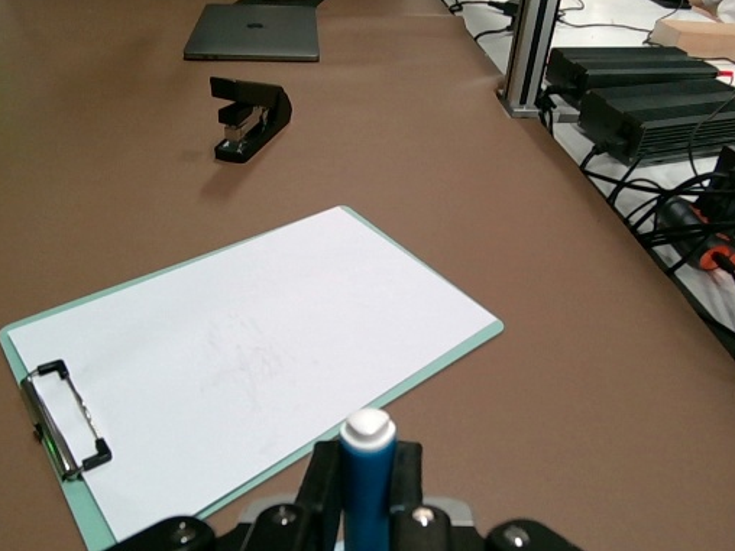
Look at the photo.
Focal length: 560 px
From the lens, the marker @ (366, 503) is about 149 millimeters away.
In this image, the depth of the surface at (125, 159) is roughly 634 millimeters.
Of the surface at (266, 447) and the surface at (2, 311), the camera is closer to the surface at (266, 447).
